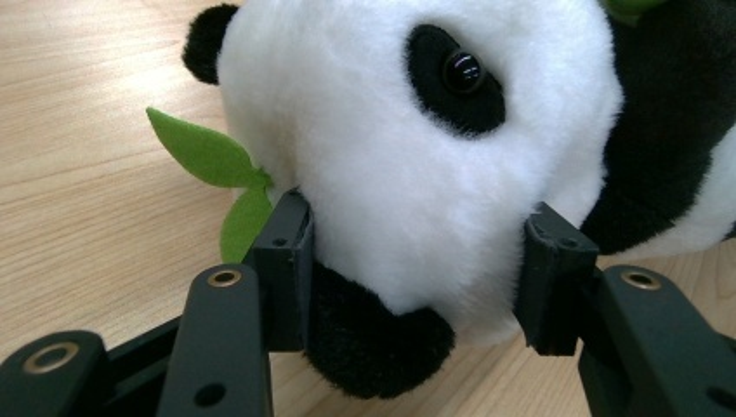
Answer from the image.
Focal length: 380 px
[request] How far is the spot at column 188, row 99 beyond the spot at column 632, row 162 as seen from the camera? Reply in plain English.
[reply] The spot at column 188, row 99 is 3.6 inches farther back.
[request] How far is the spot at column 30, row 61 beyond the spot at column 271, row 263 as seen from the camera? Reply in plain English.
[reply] The spot at column 30, row 61 is 3.9 inches farther back.
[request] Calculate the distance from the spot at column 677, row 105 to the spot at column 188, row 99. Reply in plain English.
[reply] Just about 7.5 inches.
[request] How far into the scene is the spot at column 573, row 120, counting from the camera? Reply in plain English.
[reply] Maybe 3.6 inches.
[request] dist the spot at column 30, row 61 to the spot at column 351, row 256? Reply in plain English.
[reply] It's about 7.6 inches.
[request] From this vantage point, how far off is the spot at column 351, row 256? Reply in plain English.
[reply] It's 3.3 inches away.
